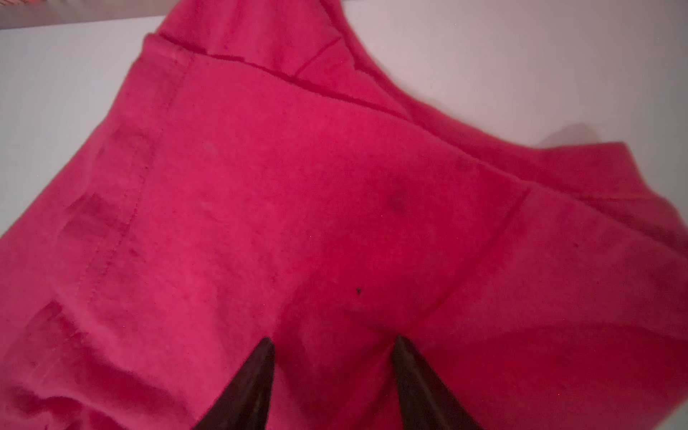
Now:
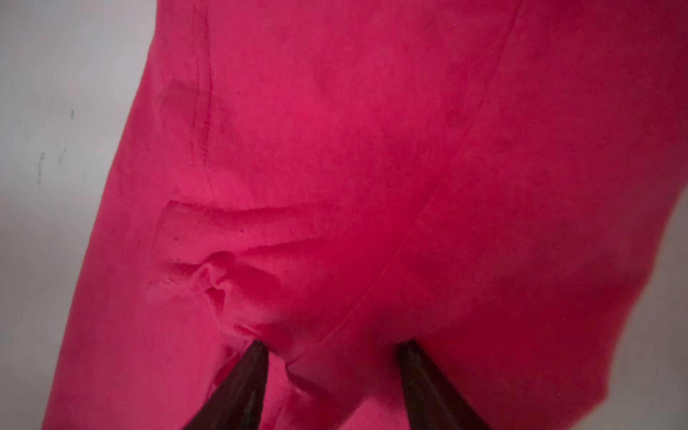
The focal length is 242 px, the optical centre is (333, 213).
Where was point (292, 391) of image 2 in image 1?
out of view
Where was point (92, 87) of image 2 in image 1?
out of view
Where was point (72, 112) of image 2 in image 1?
out of view
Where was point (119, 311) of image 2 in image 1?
out of view
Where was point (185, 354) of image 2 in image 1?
out of view
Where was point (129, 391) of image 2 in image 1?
out of view
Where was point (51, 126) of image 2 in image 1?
out of view
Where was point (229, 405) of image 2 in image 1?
on the gripper
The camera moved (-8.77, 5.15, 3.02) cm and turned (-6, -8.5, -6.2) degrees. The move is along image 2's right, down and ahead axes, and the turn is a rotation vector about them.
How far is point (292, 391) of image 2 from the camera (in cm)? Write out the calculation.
Match in image 1: out of view, so can't triangulate
Estimated depth ≈ 9.7 cm
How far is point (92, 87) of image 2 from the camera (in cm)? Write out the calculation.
Match in image 1: out of view, so can't triangulate
Estimated depth ≈ 16.7 cm
